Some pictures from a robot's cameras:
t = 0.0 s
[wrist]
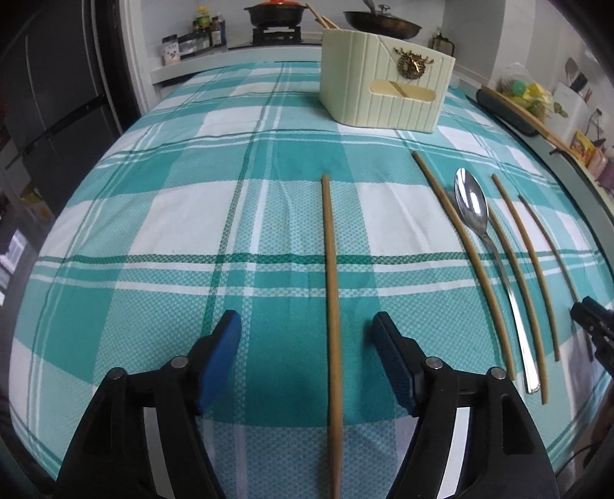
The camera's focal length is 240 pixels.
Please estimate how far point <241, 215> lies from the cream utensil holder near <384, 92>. 8.6 inches
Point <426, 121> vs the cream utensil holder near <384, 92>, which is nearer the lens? The cream utensil holder near <384, 92>
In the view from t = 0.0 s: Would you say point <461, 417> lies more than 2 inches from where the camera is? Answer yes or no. Yes
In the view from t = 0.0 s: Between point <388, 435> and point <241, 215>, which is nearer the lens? Point <388, 435>
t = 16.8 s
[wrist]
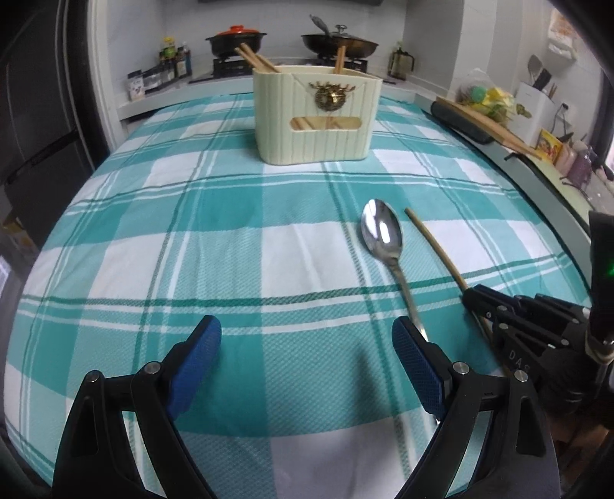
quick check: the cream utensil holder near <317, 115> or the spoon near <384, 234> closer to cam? The spoon
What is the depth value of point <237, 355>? 5.5 inches
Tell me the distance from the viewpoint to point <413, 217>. 9.4 inches
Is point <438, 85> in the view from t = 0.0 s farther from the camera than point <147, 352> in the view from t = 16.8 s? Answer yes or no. Yes
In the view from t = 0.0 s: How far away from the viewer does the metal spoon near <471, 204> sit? 6.4 inches
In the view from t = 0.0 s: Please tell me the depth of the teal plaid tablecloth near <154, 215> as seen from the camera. 6.4 inches
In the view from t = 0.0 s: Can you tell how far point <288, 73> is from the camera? 17.0 inches
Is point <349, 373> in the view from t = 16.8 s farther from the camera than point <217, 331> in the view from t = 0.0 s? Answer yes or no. Yes
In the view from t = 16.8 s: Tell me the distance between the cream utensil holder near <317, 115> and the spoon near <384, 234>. 6.6 inches
